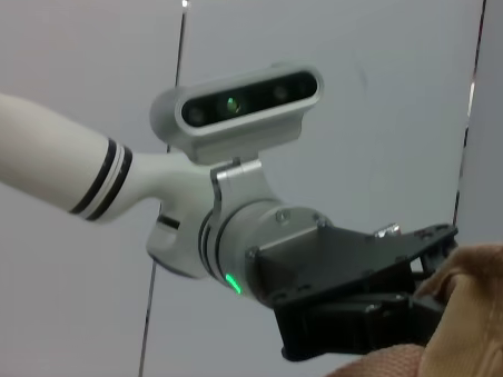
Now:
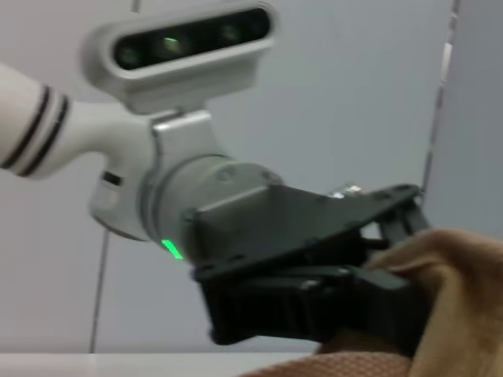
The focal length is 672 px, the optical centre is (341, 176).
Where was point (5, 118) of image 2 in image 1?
[78, 169]
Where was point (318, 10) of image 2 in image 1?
[348, 58]
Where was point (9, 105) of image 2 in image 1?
[82, 157]
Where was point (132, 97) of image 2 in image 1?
[198, 150]
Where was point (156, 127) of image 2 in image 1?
[217, 176]
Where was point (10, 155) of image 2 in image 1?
[81, 202]
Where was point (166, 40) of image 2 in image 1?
[228, 102]
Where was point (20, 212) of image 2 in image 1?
[74, 254]
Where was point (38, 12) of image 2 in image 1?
[92, 69]
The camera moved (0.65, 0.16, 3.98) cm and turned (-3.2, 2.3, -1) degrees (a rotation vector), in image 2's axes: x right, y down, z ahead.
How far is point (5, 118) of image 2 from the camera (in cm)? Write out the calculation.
Same point in image 1: (78, 169)
Lens distortion: small
Corrected for the turn = (78, 169) rotated by (3.2, -2.3, 1) degrees = (46, 126)
Disparity in x = 46 - 5 = 41 px
Pixels from centre = 46 - 341 = -295 px
Depth = (focal length * move right - pixels from centre * move ahead) / disparity = (672 * 0.65 - (-295) * 3.98) / 41 = (436.8 - (-1174.1)) / 41 = 1610.9 / 41 = 39.3 cm
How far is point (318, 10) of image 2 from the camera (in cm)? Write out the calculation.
Same point in image 1: (348, 58)
Lens distortion: small
Corrected for the turn = (348, 58) rotated by (3.2, -2.3, 1) degrees = (323, 19)
Disparity in y = 19 - 10 = 9 px, too small to triangulate
Depth: about 83.4 cm
